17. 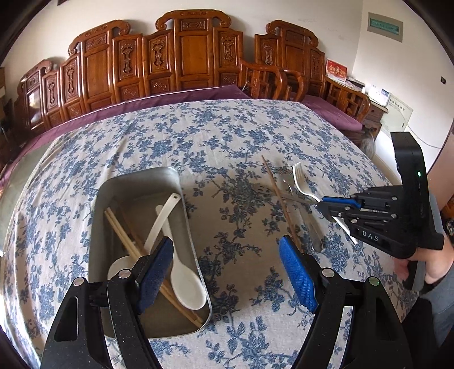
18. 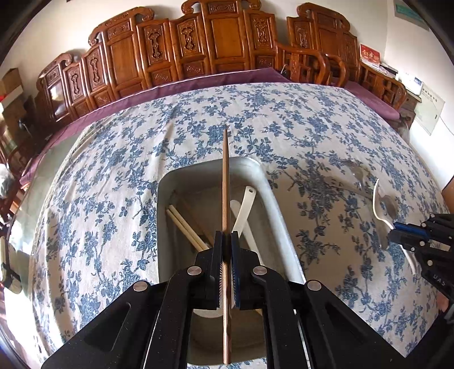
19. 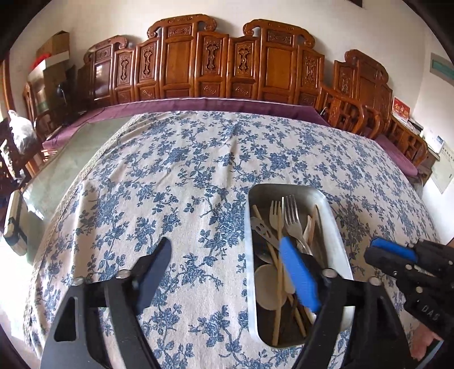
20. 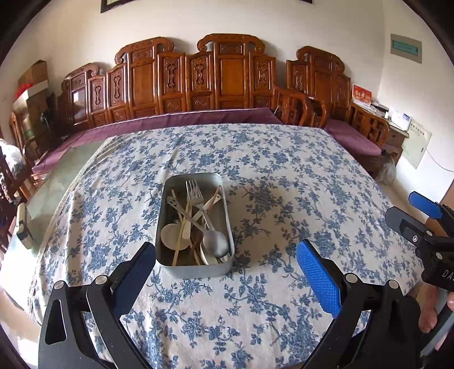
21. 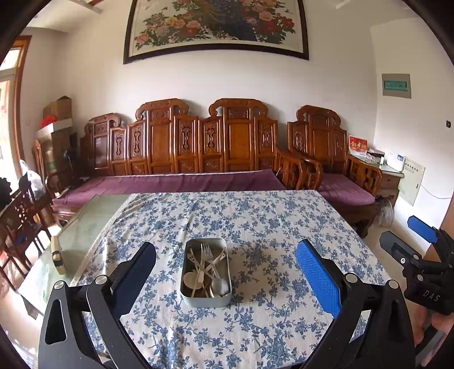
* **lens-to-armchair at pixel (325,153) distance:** 1.489 meters
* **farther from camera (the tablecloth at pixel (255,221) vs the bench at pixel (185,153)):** the bench
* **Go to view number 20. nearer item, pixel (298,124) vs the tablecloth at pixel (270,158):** the tablecloth at pixel (270,158)
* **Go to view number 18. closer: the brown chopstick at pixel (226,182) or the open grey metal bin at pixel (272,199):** the brown chopstick
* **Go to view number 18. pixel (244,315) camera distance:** 0.150 meters
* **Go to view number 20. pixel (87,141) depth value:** 0.932 meters
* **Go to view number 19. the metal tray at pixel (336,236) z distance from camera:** 0.192 meters
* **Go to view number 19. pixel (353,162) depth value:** 0.411 meters
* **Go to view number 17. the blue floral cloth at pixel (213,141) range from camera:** 0.376 meters
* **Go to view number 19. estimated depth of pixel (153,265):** 0.082 meters
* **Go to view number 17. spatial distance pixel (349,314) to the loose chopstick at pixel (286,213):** 0.185 meters
